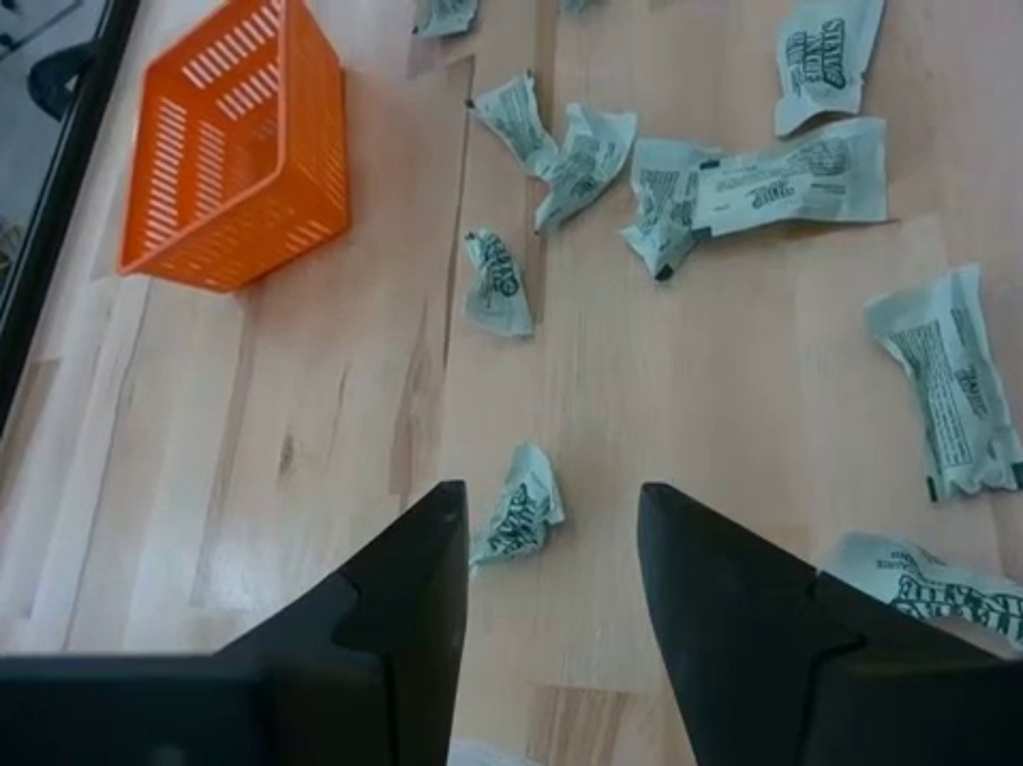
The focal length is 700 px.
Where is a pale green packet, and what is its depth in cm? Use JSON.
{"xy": [831, 31], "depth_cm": 23.6}
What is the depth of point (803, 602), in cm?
6.7
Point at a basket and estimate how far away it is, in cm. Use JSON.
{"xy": [240, 152], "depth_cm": 41.4}
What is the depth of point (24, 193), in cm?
270.2
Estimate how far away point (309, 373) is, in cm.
32.3
